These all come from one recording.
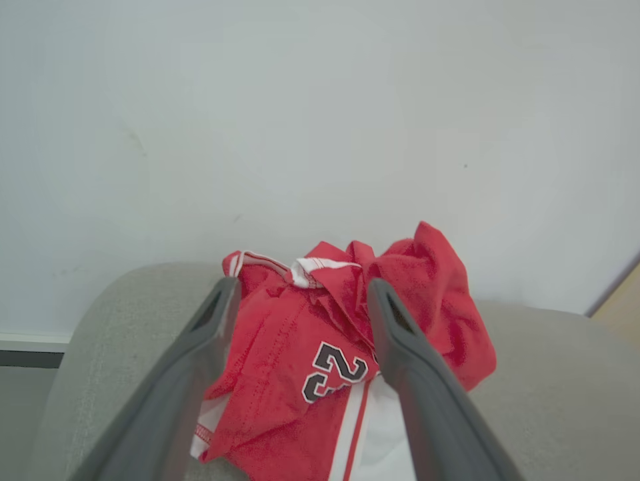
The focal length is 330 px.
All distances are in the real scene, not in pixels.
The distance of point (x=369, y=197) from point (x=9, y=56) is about 19.1 inches.
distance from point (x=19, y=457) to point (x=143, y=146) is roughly 18.3 inches
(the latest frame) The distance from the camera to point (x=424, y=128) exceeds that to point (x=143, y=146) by 4.4 inches.
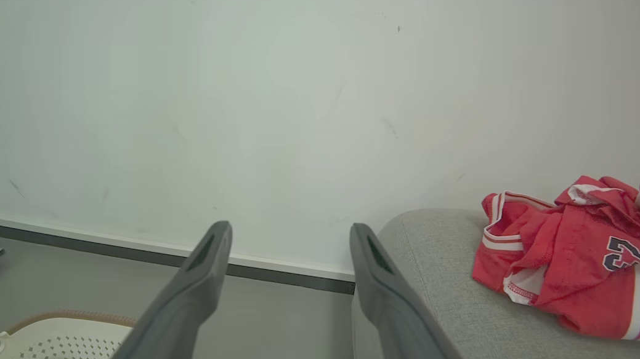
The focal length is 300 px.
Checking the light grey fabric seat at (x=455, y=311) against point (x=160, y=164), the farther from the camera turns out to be point (x=160, y=164).
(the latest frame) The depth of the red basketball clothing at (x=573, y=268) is 10.6 inches.
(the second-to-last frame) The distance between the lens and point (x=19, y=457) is 15.5 inches.
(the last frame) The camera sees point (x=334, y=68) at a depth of 22.0 inches.
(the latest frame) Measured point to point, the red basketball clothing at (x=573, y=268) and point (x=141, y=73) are 28.0 inches apart.
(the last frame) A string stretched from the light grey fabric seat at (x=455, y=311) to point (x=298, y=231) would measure 17.3 inches.
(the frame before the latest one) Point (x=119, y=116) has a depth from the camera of 15.3 inches.
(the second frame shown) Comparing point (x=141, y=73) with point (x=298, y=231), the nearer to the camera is point (x=141, y=73).
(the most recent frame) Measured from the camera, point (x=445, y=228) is 17.1 inches away.
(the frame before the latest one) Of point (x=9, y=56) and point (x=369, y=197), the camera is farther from point (x=369, y=197).
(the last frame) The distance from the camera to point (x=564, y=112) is 22.1 inches.
